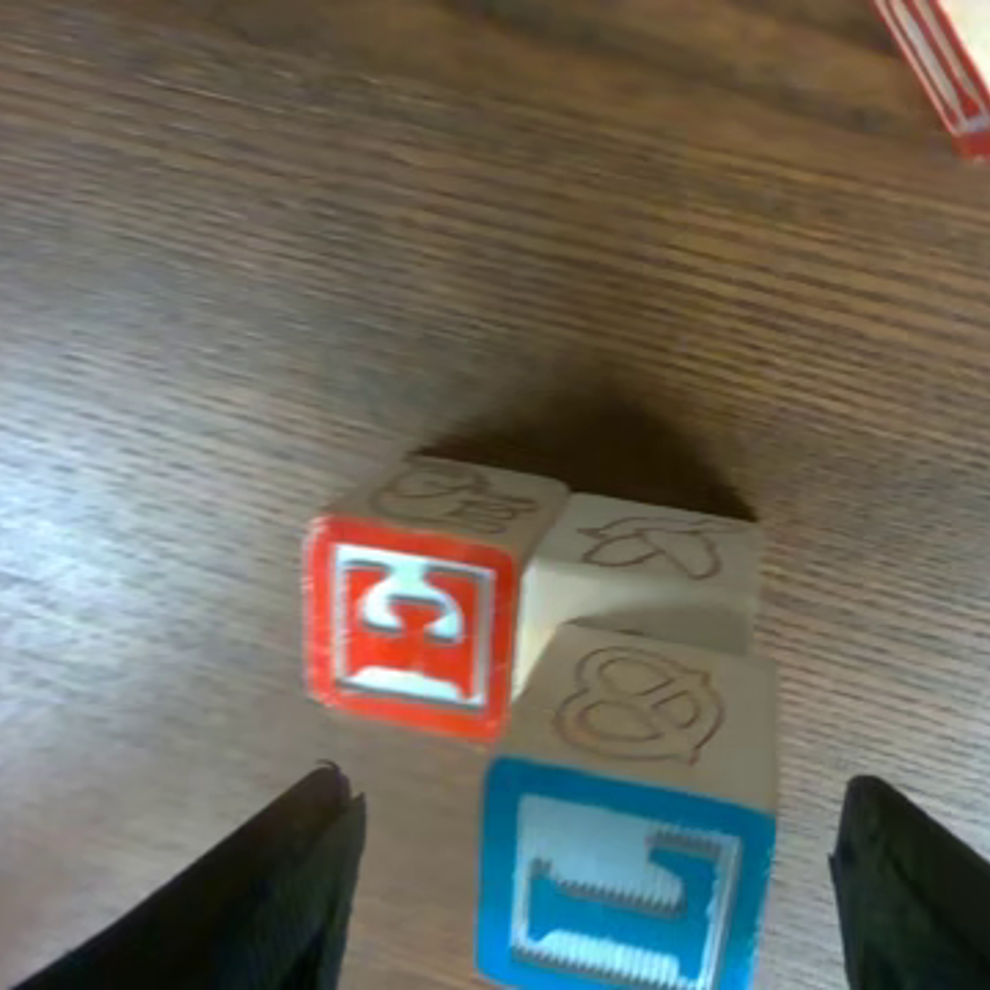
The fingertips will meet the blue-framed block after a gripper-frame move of 3 millimeters to the right, 1 millimeter down and 5 millimeters back.
